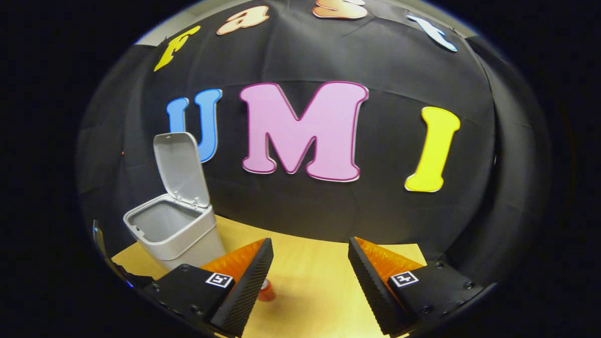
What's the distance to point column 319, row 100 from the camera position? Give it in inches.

15.4 in or so.

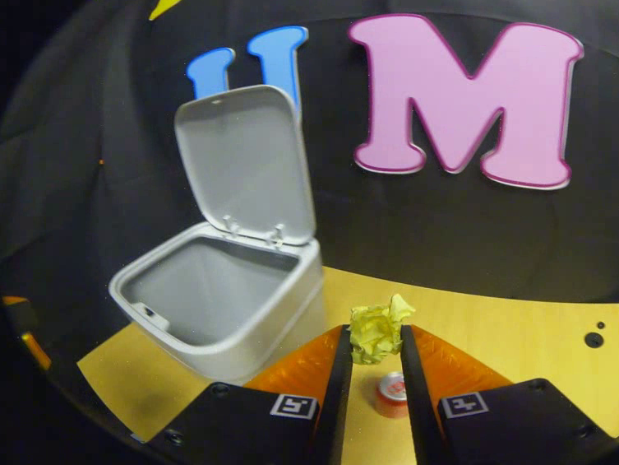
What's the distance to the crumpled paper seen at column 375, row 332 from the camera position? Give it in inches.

5.1 in or so.

